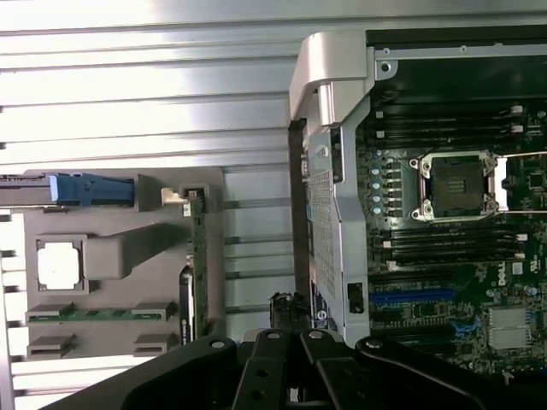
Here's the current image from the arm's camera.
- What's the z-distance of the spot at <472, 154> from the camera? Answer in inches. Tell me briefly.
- Approximately 14.3 inches.
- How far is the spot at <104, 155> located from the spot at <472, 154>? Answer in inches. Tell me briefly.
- 15.9 inches
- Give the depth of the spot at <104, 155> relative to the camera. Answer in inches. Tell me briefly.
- 14.7 inches or so.
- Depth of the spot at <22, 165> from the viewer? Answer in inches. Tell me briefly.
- 14.6 inches.
